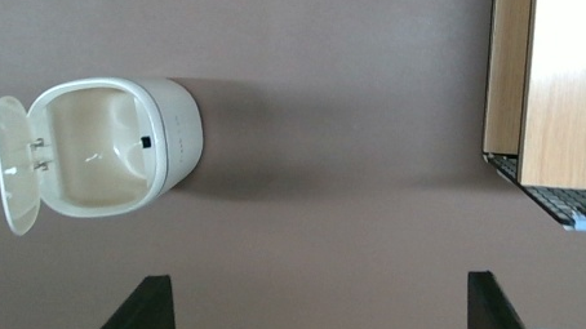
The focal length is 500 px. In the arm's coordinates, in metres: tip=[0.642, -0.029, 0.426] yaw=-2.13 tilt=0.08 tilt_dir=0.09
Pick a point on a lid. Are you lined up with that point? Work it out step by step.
Lid: pixel (13, 138)
Spot straight below the gripper: (368, 119)
Offset right in the picture: about -0.304 m
Offset up in the picture: about 0.005 m, after correcting for the viewing angle (in raw pixels, the point is below the landing spot)
Picture right, in the arm's axes = (cos(yaw), sin(yaw)) = (cos(-2.13), sin(-2.13)) = (-0.531, -0.848)
Picture up, in the arm's axes = (-sin(yaw), cos(yaw)) = (0.848, -0.531)
Move = offset right * picture right + offset up * picture up = -0.304 * (-0.531, -0.848) + 0.005 * (0.848, -0.531) = (0.166, 0.255) m
Target = tip + move = (0.642, -0.029) + (0.166, 0.255) = (0.808, 0.226) m
Distance to move = sqrt(0.166^2 + 0.255^2) = 0.304 m
Lined up (within 0.02 m)? 0.304 >= 0.02, so no
